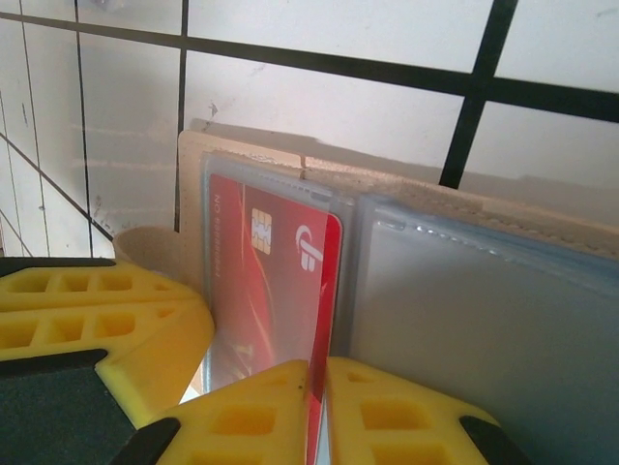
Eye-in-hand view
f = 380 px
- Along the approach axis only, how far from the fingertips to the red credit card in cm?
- 1.8 centimetres.
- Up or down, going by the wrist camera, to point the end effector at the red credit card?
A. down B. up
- B
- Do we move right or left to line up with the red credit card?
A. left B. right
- A
